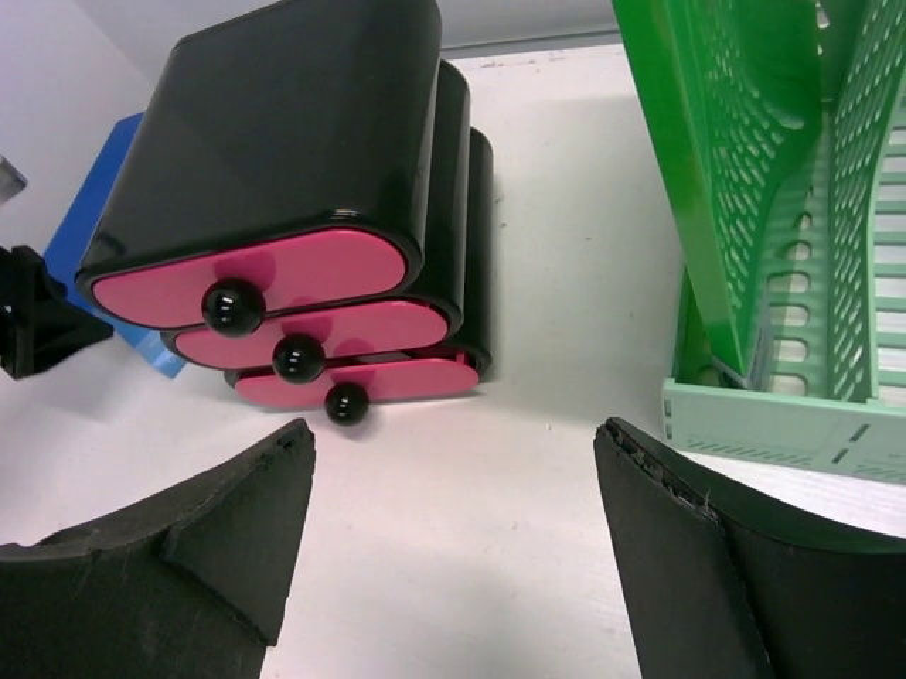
<question>What is the distance between the camera and the round black knob near column 230, row 304?</question>
<answer>approx. 271 mm</answer>
<question>What lateral correction lines the TCP up with the round black knob near column 230, row 304?</question>
<answer>left 109 mm</answer>
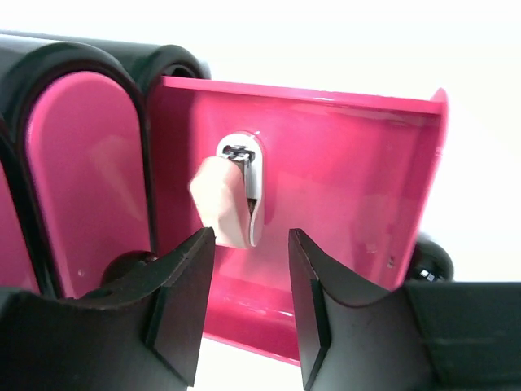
<question>What is the distance between the camera and the pulled-out pink drawer near column 350, row 155?</question>
<answer>approx. 175 mm</answer>
<question>What lateral correction lines the TCP up with the pulled-out pink drawer near column 350, row 155?</question>
<answer>right 54 mm</answer>
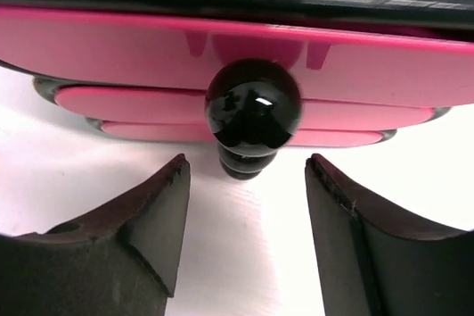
<question>What is the distance between the camera and the glossy black knob near column 254, row 103?</question>
<answer>approx. 97 mm</answer>
<question>What lateral correction lines the TCP up with the glossy black knob near column 254, row 103?</question>
<answer>right 3 mm</answer>
